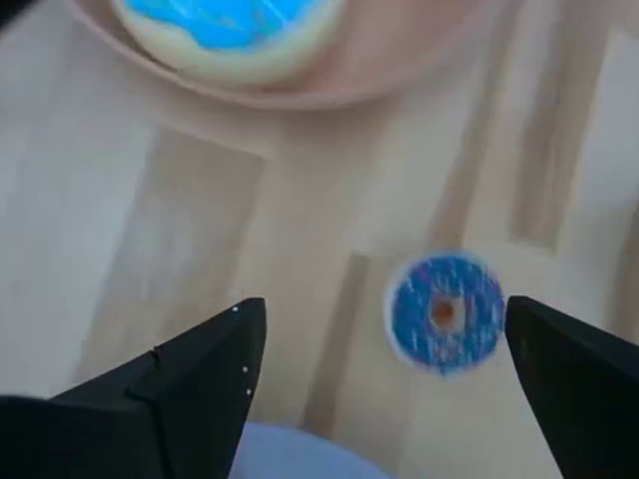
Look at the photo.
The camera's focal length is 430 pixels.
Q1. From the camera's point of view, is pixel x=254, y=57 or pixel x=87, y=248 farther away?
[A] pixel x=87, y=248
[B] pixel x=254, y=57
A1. A

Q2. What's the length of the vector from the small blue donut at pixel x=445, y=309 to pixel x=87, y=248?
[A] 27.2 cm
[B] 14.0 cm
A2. B

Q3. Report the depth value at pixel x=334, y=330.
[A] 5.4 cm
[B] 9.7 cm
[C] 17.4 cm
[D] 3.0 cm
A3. C

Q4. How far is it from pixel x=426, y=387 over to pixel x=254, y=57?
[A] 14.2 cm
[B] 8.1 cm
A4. A

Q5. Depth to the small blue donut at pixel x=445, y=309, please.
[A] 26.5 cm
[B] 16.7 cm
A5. B

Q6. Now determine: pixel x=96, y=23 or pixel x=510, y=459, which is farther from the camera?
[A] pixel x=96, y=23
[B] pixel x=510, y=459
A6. B

